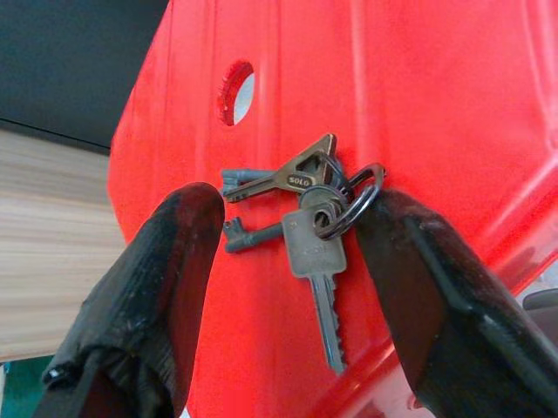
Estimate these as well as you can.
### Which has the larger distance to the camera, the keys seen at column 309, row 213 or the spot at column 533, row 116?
the keys seen at column 309, row 213

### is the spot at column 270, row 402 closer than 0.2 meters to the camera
yes

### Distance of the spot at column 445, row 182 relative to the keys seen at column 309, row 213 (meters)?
around 0.037 meters

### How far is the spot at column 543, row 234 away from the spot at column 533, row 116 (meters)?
around 0.027 meters

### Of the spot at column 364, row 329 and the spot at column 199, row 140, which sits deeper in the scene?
the spot at column 199, row 140

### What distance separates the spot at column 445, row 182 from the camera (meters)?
around 0.089 meters

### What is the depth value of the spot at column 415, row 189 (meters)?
around 0.094 meters

